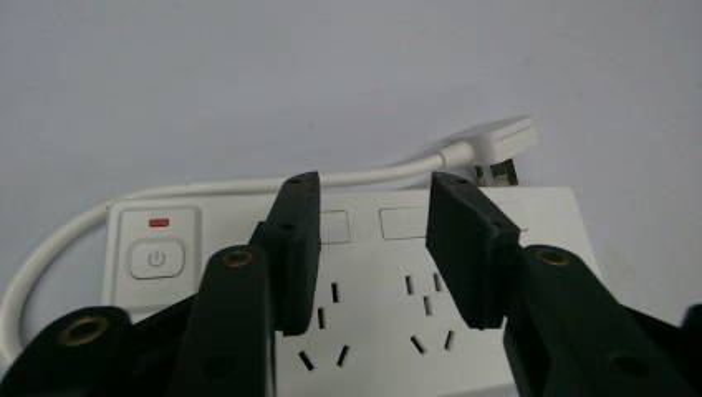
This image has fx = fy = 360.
Q1. If you average the pixel positions of the power strip and the power button at <156, 257>, is the result to the left or right of the power button at <156, 257>?
A1. right

Q2. Suppose the robot picks up the power strip, then the red light. Which way does its hand move between the picks, right or left?
A2. left

Q3. Going by the picture, should the red light be shifted right or left to make it less off-centre?
A3. right

Q4. Turn the image a quarter turn counterclockwise. Which of the power strip or the power button at <156, 257> would then be further right?
A4. the power strip

